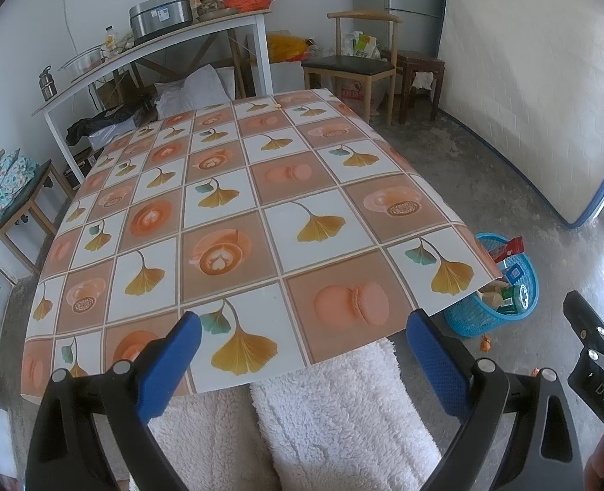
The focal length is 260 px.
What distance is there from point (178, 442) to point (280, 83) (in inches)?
77.71

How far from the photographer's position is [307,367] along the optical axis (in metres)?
0.178

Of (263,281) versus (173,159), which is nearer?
(263,281)

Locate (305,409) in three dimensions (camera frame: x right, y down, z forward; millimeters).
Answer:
(3, 126, 169)

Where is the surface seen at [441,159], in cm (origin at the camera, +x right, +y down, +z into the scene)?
(73.0, -44.9, 115.3)

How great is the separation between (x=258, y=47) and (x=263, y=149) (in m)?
0.786

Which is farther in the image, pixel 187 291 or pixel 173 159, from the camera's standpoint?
pixel 173 159

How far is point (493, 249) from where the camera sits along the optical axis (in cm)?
55.6

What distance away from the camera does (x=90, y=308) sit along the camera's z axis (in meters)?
0.214

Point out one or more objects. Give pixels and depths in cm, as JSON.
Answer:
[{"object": "cluttered side table", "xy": [155, 46], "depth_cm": 66.5}, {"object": "basket", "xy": [477, 326], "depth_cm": 51.3}]

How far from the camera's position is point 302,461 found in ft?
0.480

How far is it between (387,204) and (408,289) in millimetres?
108

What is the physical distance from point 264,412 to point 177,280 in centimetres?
14.9

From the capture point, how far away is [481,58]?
0.989m

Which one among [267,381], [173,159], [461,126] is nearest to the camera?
[267,381]

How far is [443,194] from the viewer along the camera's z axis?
0.985 metres

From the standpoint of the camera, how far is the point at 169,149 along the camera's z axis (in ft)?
1.423

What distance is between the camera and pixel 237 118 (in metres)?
0.484
